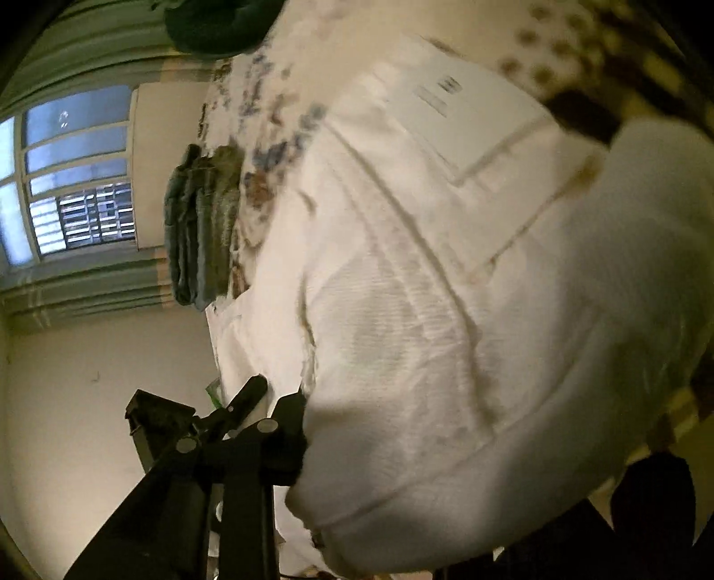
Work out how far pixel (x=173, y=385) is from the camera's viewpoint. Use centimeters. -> around 168.5 centimeters
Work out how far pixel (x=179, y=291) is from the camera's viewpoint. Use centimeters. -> around 53.4 centimeters
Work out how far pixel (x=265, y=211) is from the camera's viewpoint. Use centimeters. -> around 33.4 centimeters
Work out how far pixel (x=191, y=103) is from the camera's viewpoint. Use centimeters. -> around 103.2 centimeters
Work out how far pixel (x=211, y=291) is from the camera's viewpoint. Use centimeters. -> around 56.8 centimeters
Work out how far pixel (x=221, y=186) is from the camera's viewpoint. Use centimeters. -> around 45.4 centimeters
